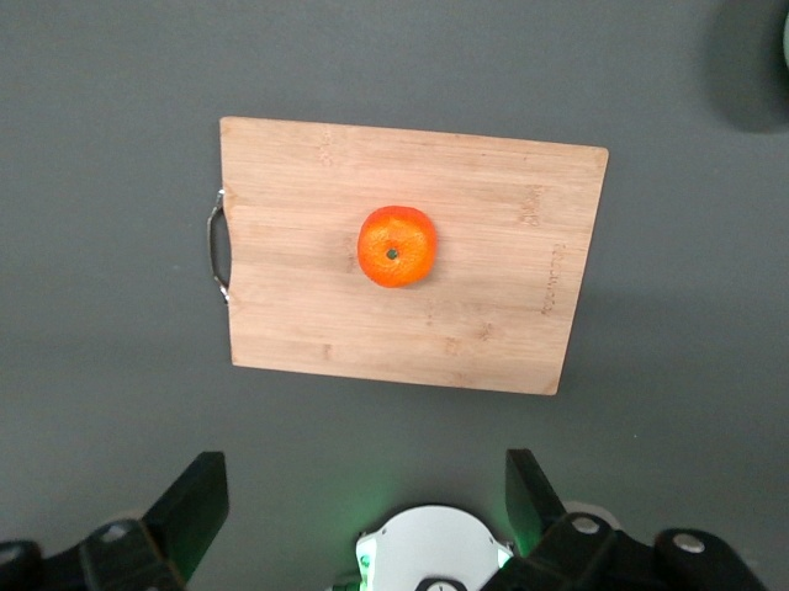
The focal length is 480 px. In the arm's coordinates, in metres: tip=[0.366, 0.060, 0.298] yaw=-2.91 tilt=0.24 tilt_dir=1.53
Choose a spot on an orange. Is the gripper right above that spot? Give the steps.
Orange: at (396, 246)
Going straight down, the gripper lands at: (403, 284)
Gap right in the picture ≈ -0.006 m
Gap up in the picture ≈ 0.032 m
Picture right, in the arm's axes = (cos(yaw), sin(yaw)) = (cos(-2.91), sin(-2.91)) = (-0.973, -0.230)
Picture up, in the arm's axes = (-sin(yaw), cos(yaw)) = (0.230, -0.973)
Move = gap right × picture right + gap up × picture up = -0.006 × (-0.973, -0.230) + 0.032 × (0.230, -0.973) = (0.013, -0.030) m
Goal = tip + move = (0.366, 0.060) + (0.013, -0.030) = (0.379, 0.030) m
Distance to move = √(0.013² + (-0.030)²) = 0.033 m
Lined up (within 0.02 m)? 0.033 ≥ 0.02, so no
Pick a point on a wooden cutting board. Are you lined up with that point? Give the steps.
Wooden cutting board: at (511, 203)
Going straight down, the gripper lands at: (403, 284)
Gap right in the picture ≈ 0.092 m
Gap up in the picture ≈ 0.058 m
Picture right, in the arm's axes = (cos(yaw), sin(yaw)) = (cos(-2.91), sin(-2.91)) = (-0.973, -0.230)
Picture up, in the arm's axes = (-sin(yaw), cos(yaw)) = (0.230, -0.973)
Move = gap right × picture right + gap up × picture up = 0.092 × (-0.973, -0.230) + 0.058 × (0.230, -0.973) = (-0.076, -0.078) m
Goal = tip + move = (0.366, 0.060) + (-0.076, -0.078) = (0.290, -0.018) m
Distance to move = √((-0.076)² + (-0.078)²) = 0.109 m
Lined up (within 0.02 m)? 0.109 ≥ 0.02, so no
